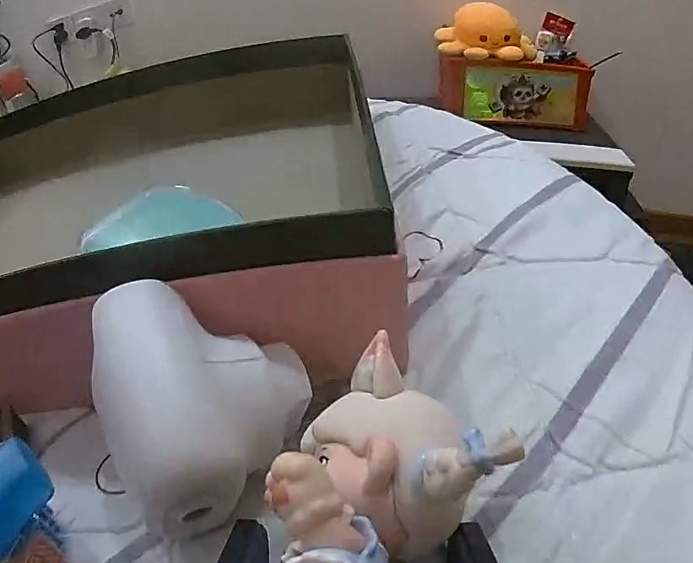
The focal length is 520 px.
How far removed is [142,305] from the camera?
12.4cm

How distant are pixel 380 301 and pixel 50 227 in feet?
0.73

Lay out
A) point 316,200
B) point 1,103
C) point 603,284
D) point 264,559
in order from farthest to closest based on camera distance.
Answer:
1. point 1,103
2. point 316,200
3. point 603,284
4. point 264,559

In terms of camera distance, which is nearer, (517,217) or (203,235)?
(203,235)

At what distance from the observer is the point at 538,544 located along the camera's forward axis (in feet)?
0.36

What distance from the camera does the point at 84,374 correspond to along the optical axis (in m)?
0.15

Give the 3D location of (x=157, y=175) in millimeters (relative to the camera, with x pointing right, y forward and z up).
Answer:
(-112, 296, 68)

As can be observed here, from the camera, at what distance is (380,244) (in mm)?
133

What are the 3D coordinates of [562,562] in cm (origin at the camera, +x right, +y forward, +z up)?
(5.4, 10.6, -6.6)

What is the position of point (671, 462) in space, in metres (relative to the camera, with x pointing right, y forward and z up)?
(0.096, 0.124, -0.048)

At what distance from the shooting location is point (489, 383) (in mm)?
154

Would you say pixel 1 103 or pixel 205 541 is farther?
pixel 1 103

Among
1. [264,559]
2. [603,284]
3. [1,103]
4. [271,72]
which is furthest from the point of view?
[1,103]

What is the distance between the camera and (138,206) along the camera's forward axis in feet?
0.61

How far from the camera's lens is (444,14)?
1138 mm

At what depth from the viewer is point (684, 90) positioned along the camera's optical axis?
3.845ft

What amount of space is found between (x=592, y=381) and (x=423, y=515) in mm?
88

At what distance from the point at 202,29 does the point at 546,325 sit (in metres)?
1.26

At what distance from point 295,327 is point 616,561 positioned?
108 mm

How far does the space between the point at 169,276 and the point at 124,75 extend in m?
0.25

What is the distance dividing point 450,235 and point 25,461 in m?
0.18

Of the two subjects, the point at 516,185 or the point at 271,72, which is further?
the point at 271,72

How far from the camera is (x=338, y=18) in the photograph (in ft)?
3.79
